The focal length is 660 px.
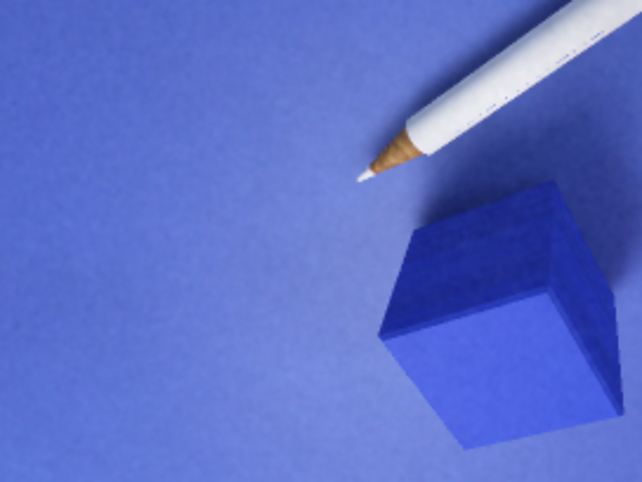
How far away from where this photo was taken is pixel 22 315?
0.275 meters

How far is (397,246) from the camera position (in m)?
0.202

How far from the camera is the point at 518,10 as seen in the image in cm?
14.6

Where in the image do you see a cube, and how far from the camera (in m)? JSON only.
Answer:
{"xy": [506, 322], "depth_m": 0.147}

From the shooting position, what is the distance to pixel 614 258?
180mm

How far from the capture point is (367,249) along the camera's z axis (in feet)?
0.676
